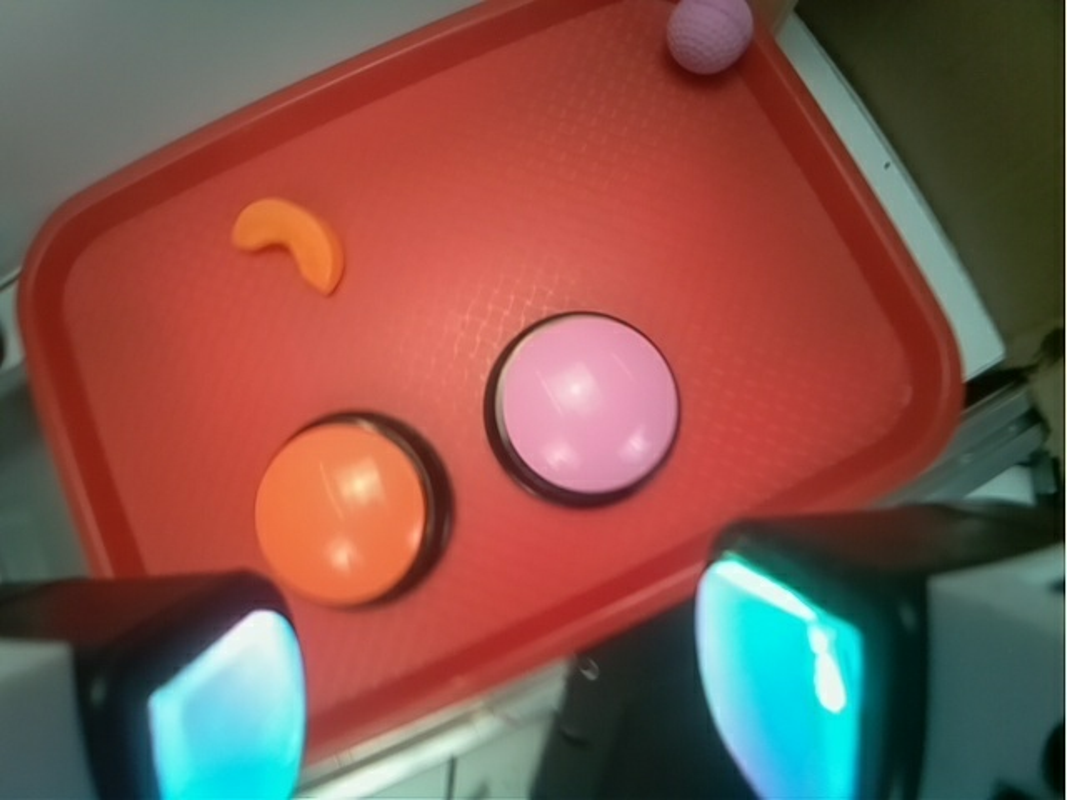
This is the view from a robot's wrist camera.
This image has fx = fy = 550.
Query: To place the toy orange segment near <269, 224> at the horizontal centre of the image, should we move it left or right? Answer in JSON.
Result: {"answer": "right"}
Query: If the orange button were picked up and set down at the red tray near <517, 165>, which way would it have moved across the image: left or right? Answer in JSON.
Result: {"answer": "right"}
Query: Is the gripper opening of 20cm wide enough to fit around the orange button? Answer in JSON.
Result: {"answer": true}
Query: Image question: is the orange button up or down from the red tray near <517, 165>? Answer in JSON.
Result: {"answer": "down"}
